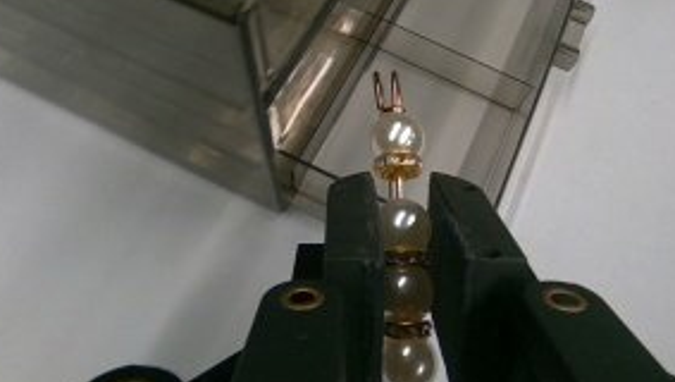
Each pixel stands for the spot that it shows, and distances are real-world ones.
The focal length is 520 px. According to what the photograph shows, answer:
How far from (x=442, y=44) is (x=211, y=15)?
14.5 centimetres

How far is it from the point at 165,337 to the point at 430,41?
15.6cm

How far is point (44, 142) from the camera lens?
199mm

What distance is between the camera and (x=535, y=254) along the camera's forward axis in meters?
0.189

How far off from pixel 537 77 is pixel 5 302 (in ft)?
0.705

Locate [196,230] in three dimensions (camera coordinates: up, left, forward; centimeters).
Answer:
(-1.4, 5.0, 18.8)

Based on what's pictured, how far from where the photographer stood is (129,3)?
0.109m

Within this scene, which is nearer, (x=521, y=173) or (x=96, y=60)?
(x=96, y=60)

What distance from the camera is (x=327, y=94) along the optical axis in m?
0.202

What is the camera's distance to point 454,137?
0.205 metres

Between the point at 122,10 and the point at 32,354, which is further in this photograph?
the point at 32,354

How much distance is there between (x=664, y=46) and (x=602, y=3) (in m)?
0.034

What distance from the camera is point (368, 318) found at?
0.078 m

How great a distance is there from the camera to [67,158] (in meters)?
0.197

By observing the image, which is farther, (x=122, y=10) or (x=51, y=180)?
(x=51, y=180)

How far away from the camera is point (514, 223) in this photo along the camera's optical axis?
193 millimetres

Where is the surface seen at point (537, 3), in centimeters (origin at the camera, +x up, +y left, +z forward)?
(8.6, -9.2, 23.2)

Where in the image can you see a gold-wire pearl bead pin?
(399,256)
